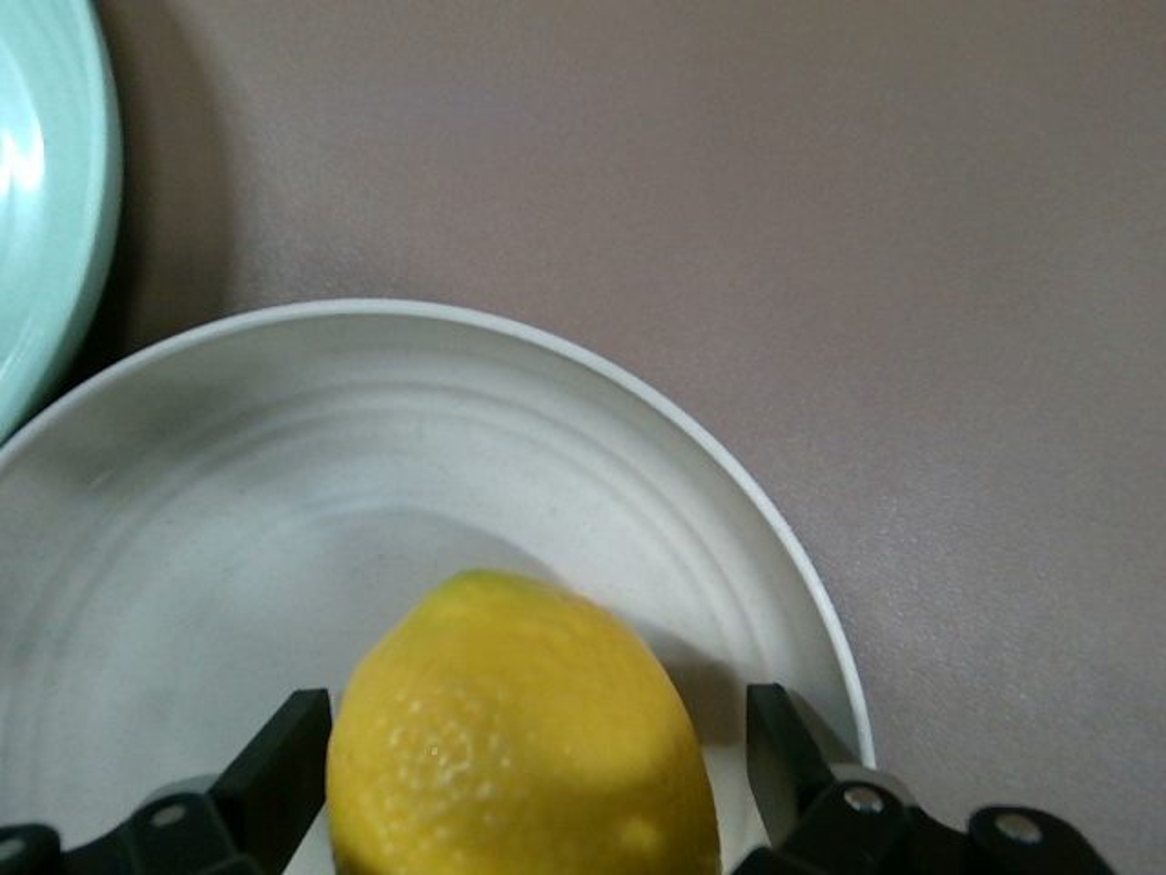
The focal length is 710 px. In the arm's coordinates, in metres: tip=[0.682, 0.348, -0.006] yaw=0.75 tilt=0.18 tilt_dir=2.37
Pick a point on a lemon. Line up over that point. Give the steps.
Lemon: pixel (512, 733)
Where the gripper would land: (540, 697)
Error right in the image ≈ 0.001 m
Error up in the image ≈ 0.014 m (measured parallel to the ground, though from here the point appears below the landing spot)
Image right, in the arm's axes = (cos(yaw), sin(yaw)) = (cos(0.75), sin(0.75)) = (0.732, 0.682)
Image up, in the arm's axes = (-sin(yaw), cos(yaw)) = (-0.682, 0.732)
Move = error right × image right + error up × image up = 0.001 × (0.732, 0.682) + 0.014 × (-0.682, 0.732) = (-0.009, 0.011) m
New position = tip + move = (0.682, 0.348) + (-0.009, 0.011) = (0.673, 0.359) m
Length of the move = √((-0.009)² + 0.011²) = 0.014 m
Already lined up (within 0.02 m)? 0.014 < 0.02, so yes
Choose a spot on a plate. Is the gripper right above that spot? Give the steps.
Plate: pixel (225, 514)
Where the gripper would land: (540, 697)
Error right in the image ≈ -0.067 m
Error up in the image ≈ 0.044 m
Image right, in the arm's axes = (cos(yaw), sin(yaw)) = (cos(0.75), sin(0.75)) = (0.732, 0.682)
Image up, in the arm's axes = (-sin(yaw), cos(yaw)) = (-0.682, 0.732)
Move = error right × image right + error up × image up = -0.067 × (0.732, 0.682) + 0.044 × (-0.682, 0.732) = (-0.079, -0.013) m
New position = tip + move = (0.682, 0.348) + (-0.079, -0.013) = (0.603, 0.335) m
Length of the move = √((-0.079)² + (-0.013)²) = 0.080 m
Lined up (within 0.02 m)? 0.080 ≥ 0.02, so no
